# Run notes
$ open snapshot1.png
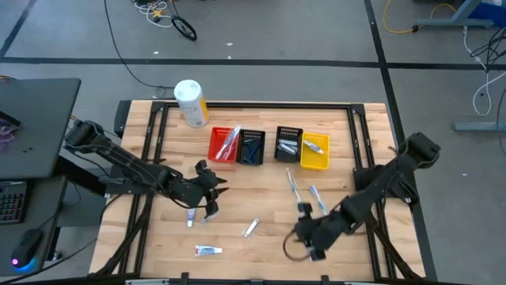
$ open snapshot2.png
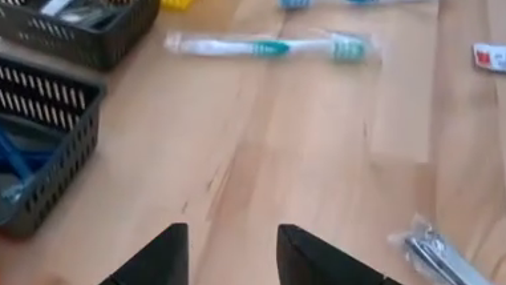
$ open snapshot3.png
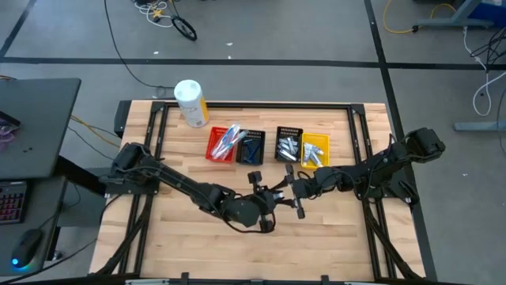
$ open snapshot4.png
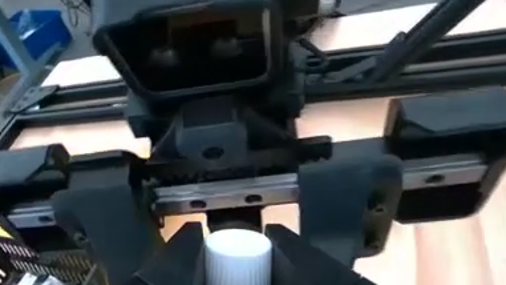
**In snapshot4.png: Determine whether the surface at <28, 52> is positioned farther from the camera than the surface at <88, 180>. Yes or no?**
yes

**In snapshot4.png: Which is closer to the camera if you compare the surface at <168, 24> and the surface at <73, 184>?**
the surface at <168, 24>

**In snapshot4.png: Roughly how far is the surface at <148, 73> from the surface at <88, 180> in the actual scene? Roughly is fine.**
39 millimetres

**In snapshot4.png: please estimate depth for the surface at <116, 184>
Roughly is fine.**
127 millimetres

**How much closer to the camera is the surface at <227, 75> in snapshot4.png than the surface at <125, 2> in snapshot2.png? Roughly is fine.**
275 millimetres

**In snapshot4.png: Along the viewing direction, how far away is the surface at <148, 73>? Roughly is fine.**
123 millimetres

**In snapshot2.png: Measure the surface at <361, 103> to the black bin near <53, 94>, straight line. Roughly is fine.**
234 millimetres

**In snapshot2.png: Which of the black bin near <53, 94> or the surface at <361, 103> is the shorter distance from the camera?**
the black bin near <53, 94>

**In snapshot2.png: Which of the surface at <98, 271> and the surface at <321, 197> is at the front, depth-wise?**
the surface at <98, 271>

